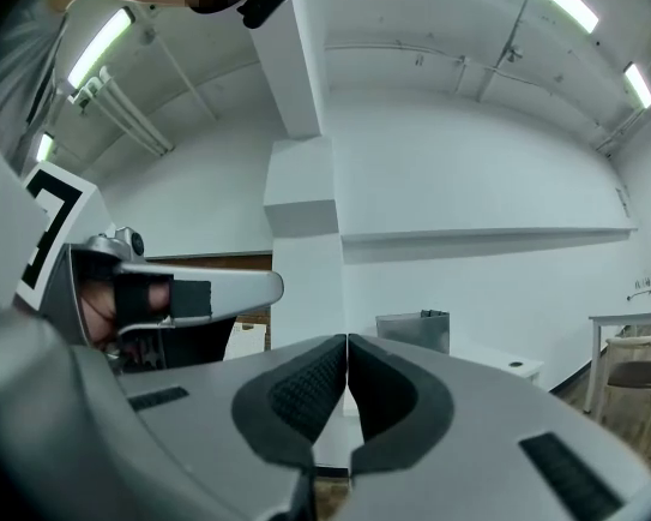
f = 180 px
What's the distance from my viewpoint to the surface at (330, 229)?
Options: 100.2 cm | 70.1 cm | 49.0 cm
100.2 cm
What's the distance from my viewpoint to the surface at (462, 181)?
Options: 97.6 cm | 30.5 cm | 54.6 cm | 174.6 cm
97.6 cm
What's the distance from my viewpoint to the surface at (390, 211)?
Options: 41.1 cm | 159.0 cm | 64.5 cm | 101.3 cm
101.3 cm
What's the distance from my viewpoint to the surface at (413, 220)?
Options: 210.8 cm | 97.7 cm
97.7 cm
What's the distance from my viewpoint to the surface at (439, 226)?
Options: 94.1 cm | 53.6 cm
94.1 cm
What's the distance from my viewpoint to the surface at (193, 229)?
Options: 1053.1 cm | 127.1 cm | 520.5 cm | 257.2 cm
127.1 cm
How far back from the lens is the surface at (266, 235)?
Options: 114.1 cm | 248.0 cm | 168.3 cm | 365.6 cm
114.1 cm
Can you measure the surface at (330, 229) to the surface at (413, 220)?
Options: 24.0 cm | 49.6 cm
49.6 cm
